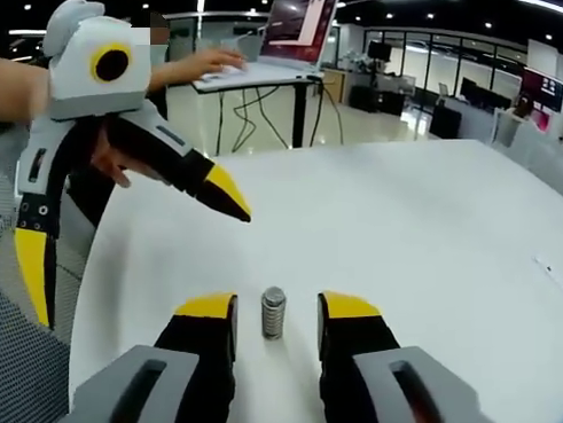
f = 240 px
front-most of pixel (343, 64), pixel (110, 298): Pixel (110, 298)
pixel (117, 186) distance from viewpoint: 34.0 cm
depth reading for pixel (413, 169): 45.4 cm
pixel (117, 186) to pixel (343, 64) dist: 549.3 cm
pixel (70, 267) camera depth: 19.2 cm
pixel (447, 287) camera depth: 21.1 cm
